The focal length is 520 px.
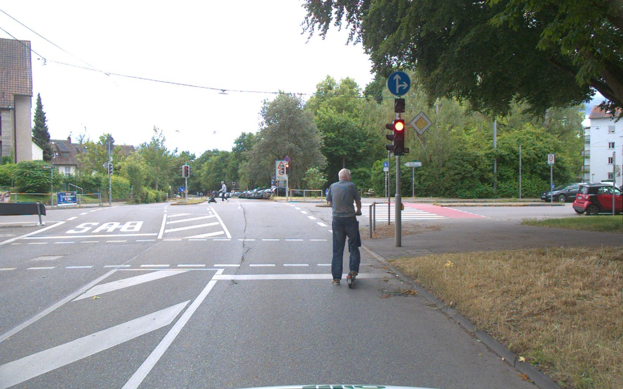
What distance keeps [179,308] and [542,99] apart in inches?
646

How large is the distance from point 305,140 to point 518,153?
797 inches

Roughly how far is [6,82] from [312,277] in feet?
150

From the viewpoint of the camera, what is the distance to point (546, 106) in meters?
18.7

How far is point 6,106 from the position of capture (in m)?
42.7

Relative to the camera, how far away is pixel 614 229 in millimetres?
15465

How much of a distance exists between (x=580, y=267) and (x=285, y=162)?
157ft

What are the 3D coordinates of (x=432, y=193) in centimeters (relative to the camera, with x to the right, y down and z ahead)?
(997, 15, 4504)

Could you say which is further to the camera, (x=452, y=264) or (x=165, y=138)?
(x=165, y=138)

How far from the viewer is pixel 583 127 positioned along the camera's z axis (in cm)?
4784

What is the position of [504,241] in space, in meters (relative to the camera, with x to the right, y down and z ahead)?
(4.82, 1.24, 13.47)

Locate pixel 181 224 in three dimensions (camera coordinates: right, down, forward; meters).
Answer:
(-5.25, 1.22, 20.42)

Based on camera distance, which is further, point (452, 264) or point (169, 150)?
point (169, 150)

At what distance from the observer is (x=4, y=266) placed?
415 inches

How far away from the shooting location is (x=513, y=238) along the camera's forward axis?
560 inches

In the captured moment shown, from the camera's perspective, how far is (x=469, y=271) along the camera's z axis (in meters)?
7.85

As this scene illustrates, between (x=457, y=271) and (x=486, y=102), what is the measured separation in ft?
36.4

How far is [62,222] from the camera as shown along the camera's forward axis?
71.2ft

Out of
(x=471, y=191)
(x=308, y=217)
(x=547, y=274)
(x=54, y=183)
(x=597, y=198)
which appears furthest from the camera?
(x=471, y=191)

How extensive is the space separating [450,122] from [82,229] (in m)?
31.5

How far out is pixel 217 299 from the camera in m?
7.27

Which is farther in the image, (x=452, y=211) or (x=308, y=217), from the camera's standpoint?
(x=452, y=211)

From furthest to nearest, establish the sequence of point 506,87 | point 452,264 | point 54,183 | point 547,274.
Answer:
point 54,183 > point 506,87 > point 452,264 > point 547,274
